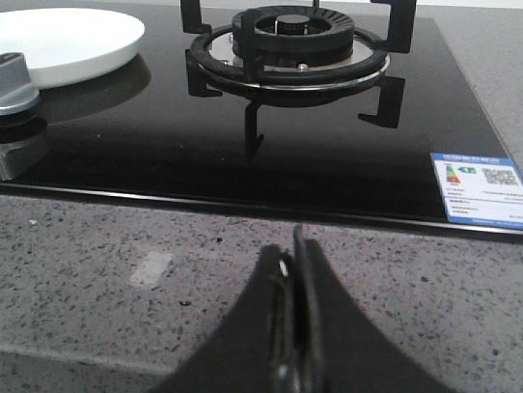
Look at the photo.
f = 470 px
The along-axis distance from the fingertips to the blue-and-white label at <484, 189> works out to 13.1 cm.
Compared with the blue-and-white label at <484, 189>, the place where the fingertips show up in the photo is lower.
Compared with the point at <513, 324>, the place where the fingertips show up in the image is higher.
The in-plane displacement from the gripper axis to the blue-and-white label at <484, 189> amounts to 10.3 cm to the right and 3.7 cm down.
